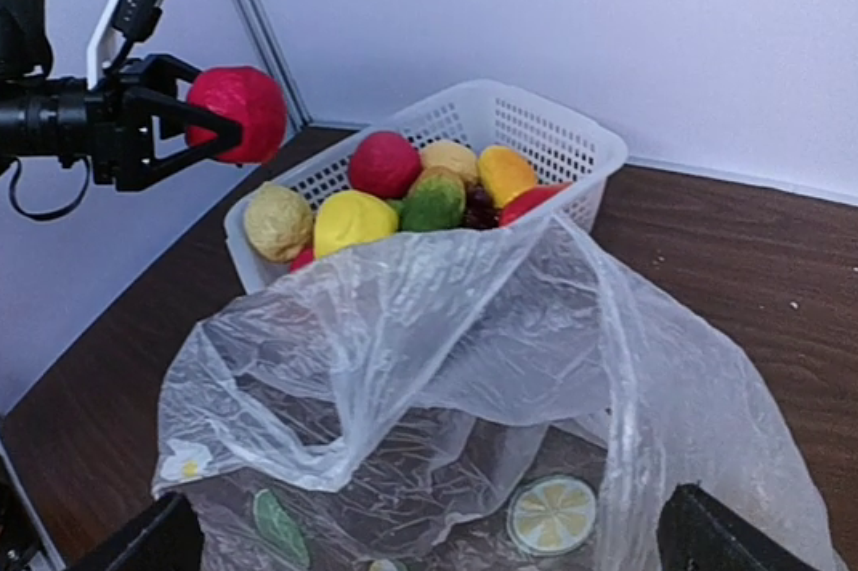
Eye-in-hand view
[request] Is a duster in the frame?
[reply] no
